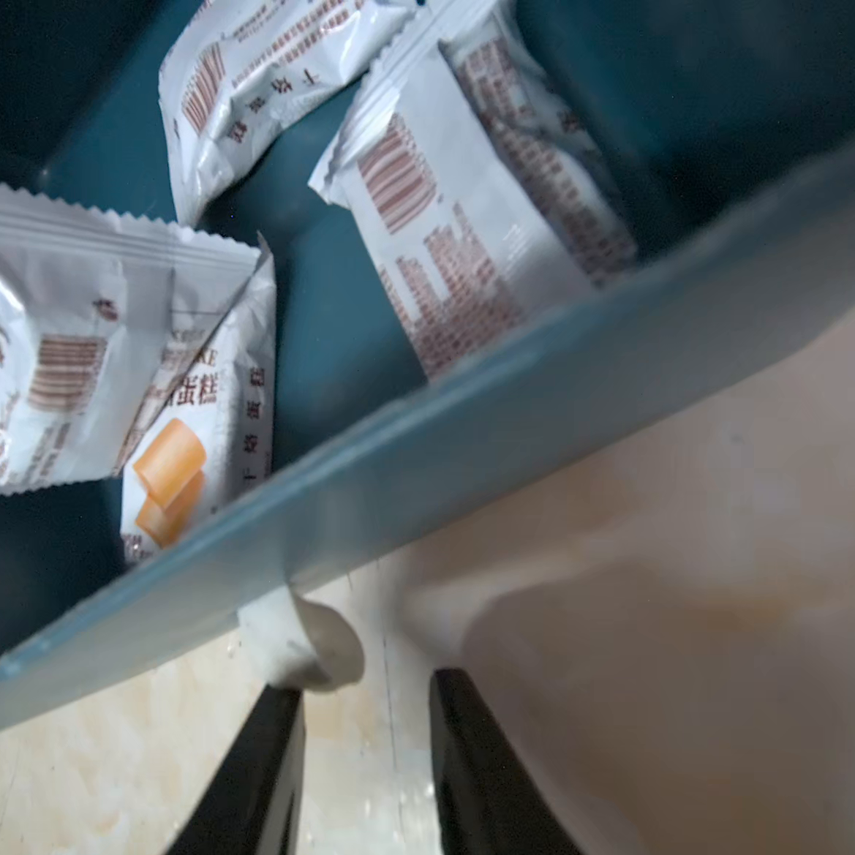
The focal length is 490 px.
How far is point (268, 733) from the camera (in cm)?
7.6
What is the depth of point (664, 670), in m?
0.086
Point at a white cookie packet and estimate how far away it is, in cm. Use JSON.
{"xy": [110, 294], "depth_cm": 10.7}
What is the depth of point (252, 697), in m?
0.137
